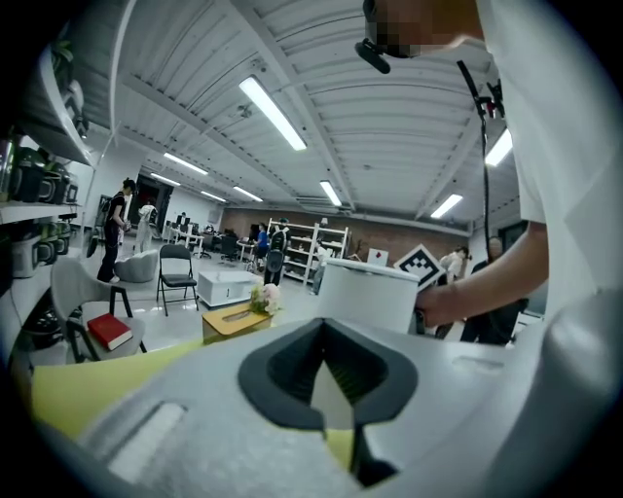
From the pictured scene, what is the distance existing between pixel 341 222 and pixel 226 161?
3.78 meters

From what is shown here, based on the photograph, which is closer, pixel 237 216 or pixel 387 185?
pixel 387 185

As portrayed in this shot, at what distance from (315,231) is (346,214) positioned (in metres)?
1.11

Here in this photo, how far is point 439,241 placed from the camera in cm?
360.6

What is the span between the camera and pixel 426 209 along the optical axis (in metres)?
3.27

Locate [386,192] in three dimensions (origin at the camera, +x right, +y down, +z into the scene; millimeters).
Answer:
(1664, -1315, 3212)

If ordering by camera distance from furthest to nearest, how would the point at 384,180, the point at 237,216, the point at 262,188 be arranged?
the point at 237,216, the point at 262,188, the point at 384,180

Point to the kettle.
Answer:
(368, 295)

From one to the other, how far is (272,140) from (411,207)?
3806 millimetres

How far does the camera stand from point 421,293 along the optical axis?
0.21 m

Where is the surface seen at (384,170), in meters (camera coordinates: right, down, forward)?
(1.262, -1.449, 2.469)

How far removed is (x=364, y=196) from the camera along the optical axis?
3.78 meters

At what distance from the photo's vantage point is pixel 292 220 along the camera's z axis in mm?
4919

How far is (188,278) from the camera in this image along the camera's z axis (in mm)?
1514

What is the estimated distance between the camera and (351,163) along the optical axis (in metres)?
2.51

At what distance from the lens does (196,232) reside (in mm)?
3861

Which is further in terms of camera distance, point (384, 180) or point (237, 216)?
point (237, 216)

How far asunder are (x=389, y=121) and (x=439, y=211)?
216.7cm
